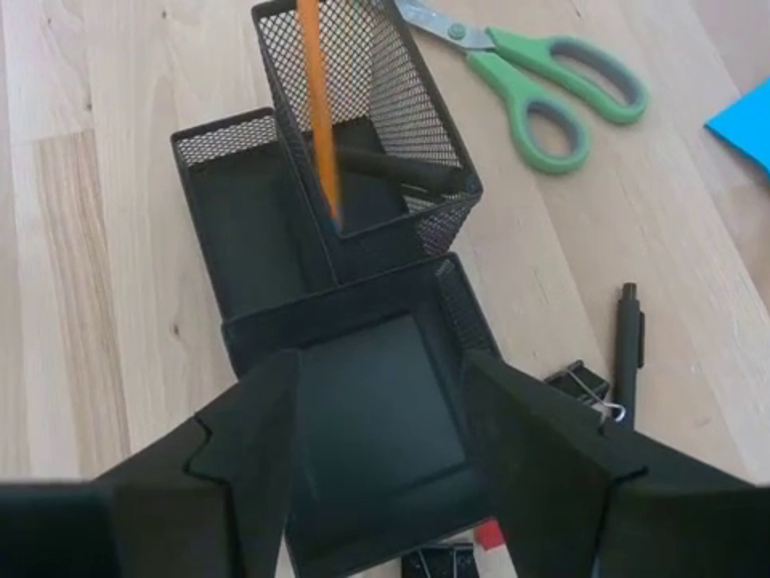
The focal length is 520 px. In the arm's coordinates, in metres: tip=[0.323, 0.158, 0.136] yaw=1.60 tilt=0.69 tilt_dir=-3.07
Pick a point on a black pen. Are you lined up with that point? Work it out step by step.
Black pen: pixel (628, 347)
Spot straight below the gripper: (378, 425)
Error right in the image: about 0.124 m
Error up in the image: about 0.037 m
Image right, in the arm's axes = (cos(yaw), sin(yaw)) = (cos(1.60), sin(1.60)) = (-0.029, 1.000)
Image up, in the arm's axes = (-sin(yaw), cos(yaw)) = (-1.000, -0.029)
Move = error right * image right + error up * image up = 0.124 * (-0.029, 1.000) + 0.037 * (-1.000, -0.029) = (-0.041, 0.123) m
Target = tip + move = (0.323, 0.158) + (-0.041, 0.123) = (0.282, 0.281) m
Distance to move = sqrt((-0.041)^2 + 0.123^2) = 0.130 m
Lined up (within 0.02 m)? 0.130 >= 0.02, so no
